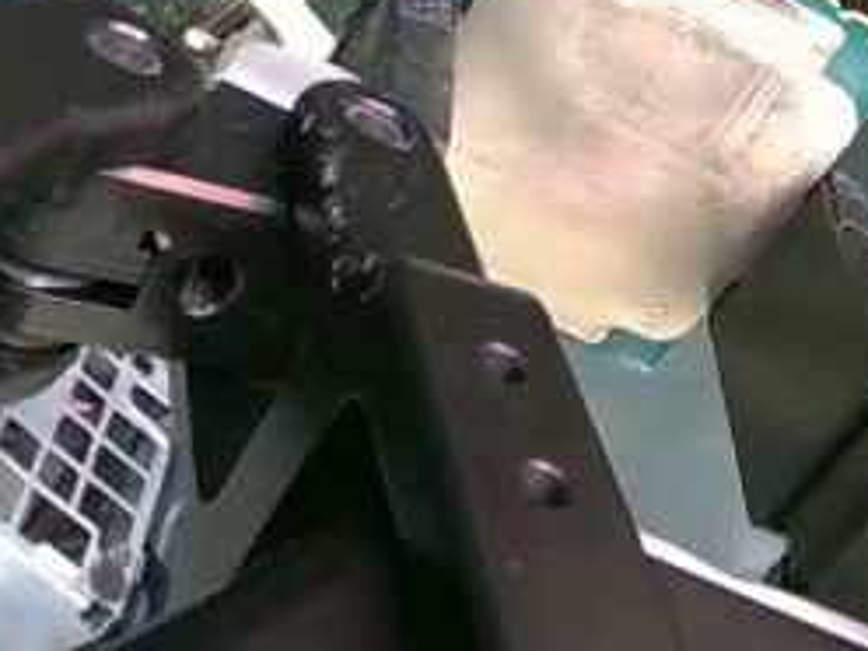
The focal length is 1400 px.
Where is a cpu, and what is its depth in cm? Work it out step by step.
Position in the image: (642, 110)
Opposite edges: (456, 23), (786, 215)
Size in the image = √((786 − 456)² + (215 − 23)²) = 382 px
Real size ≈ 4.2 cm
Depth = focal length × real size / size in the image = 1400 × 4.2 / 382 = 15.4 cm
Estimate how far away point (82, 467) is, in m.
0.345
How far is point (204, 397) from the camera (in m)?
0.111
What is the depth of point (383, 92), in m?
0.127
